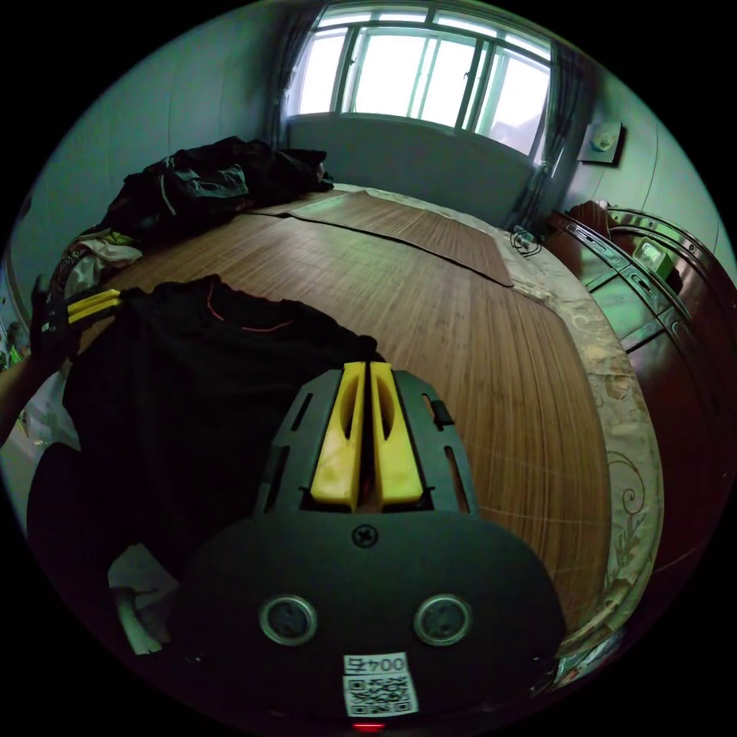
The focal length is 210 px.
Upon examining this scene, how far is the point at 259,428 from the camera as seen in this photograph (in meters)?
0.17

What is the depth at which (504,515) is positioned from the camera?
0.541 ft

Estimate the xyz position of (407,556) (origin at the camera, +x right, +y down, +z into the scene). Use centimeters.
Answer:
(0.9, 4.4, 4.0)

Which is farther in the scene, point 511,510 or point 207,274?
point 207,274

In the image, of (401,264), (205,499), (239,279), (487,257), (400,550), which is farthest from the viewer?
(487,257)

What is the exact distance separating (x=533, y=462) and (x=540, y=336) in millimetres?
298

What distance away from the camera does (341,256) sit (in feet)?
1.33

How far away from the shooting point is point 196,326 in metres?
0.23

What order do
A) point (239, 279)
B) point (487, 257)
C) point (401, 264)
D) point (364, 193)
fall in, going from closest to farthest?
point (239, 279) < point (401, 264) < point (487, 257) < point (364, 193)

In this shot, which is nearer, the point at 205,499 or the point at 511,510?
the point at 205,499

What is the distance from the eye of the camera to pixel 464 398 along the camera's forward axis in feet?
0.80

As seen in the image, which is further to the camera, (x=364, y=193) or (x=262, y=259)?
(x=364, y=193)

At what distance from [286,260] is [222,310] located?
0.583 feet

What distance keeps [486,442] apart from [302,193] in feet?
3.63

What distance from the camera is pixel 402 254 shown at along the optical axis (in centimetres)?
45.4

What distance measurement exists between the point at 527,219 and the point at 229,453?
2.10 meters

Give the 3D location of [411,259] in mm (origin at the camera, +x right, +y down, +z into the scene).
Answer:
(94, -260, 445)

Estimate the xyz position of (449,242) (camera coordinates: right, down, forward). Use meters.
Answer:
(0.249, -0.412, 0.576)

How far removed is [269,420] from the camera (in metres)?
0.18

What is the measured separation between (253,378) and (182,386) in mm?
86

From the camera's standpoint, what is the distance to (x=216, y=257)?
36.3 centimetres

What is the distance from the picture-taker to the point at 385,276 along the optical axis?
14.96 inches
